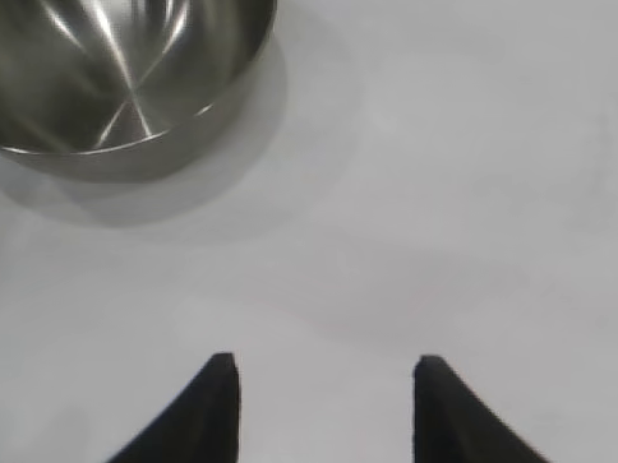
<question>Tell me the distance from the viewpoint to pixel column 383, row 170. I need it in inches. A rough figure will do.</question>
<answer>16 in.</answer>
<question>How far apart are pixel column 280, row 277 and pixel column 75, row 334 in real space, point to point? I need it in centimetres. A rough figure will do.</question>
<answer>12 cm.</answer>
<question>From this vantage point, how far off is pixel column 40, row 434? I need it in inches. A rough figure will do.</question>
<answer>14 in.</answer>
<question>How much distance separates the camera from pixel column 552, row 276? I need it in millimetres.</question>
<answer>382 mm.</answer>
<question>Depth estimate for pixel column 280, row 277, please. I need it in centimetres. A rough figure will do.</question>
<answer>39 cm.</answer>
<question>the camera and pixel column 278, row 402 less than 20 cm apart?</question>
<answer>No.</answer>
